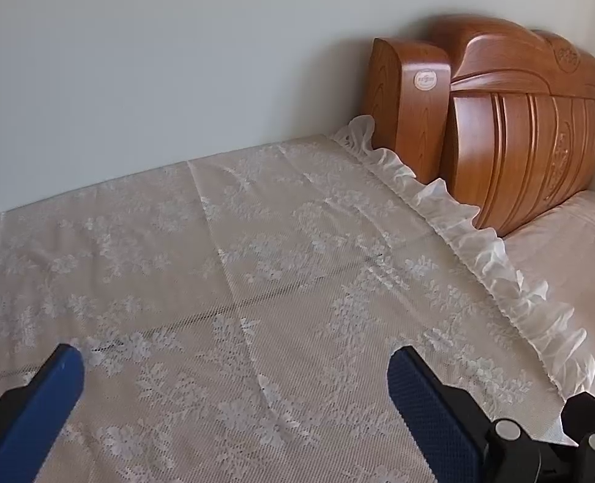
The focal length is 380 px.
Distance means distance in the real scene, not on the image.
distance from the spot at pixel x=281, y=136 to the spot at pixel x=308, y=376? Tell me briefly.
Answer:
Around 0.43 m.
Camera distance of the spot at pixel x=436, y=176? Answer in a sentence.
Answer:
I'd say 0.70 m.
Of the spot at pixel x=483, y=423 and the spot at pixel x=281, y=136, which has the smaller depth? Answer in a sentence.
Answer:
That would be the spot at pixel x=483, y=423.
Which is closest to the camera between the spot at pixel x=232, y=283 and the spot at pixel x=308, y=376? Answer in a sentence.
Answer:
I'd say the spot at pixel x=308, y=376.
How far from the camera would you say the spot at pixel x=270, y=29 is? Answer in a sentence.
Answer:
I'd estimate 0.50 m.
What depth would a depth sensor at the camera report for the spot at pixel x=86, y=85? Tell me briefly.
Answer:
About 0.42 m.
